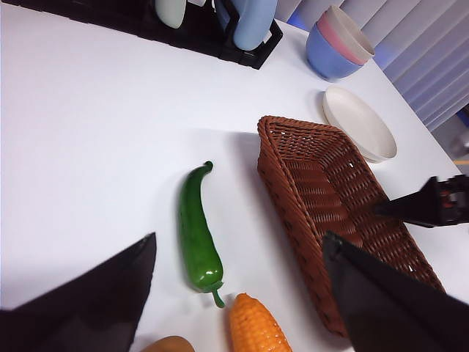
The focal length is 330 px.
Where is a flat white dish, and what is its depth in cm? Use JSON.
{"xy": [358, 125], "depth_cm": 74.4}
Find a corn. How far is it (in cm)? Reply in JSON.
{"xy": [256, 327], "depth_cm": 27.3}
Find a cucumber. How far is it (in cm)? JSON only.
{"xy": [198, 234], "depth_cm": 31.4}
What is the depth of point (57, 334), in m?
0.071
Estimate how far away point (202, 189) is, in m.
0.389
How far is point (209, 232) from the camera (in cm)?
32.6
